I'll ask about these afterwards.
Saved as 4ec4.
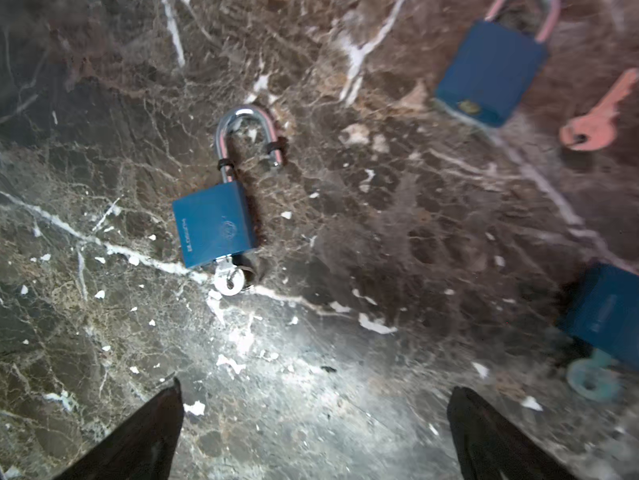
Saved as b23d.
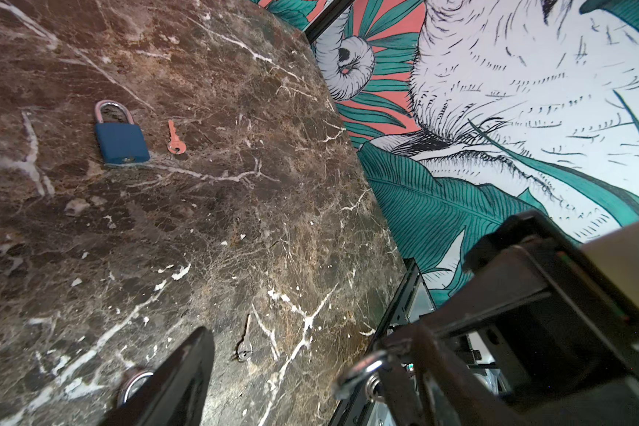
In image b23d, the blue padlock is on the left.
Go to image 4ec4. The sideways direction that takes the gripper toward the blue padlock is right.
